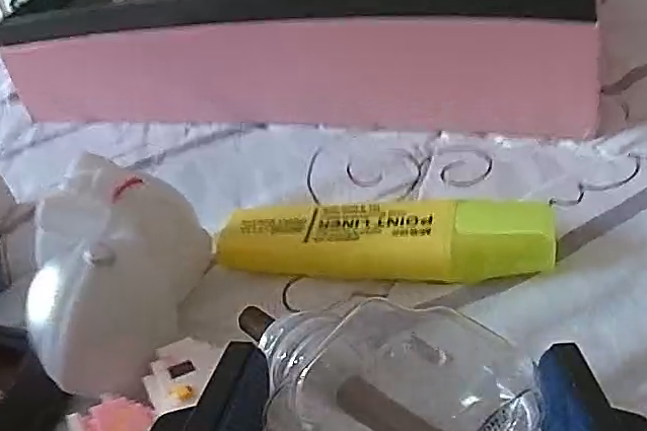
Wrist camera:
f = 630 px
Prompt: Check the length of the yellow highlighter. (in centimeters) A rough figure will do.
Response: 10 cm

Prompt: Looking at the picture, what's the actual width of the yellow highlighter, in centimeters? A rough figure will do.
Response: 2 cm

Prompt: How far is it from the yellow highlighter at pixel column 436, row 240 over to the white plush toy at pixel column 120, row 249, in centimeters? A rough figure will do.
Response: 9 cm

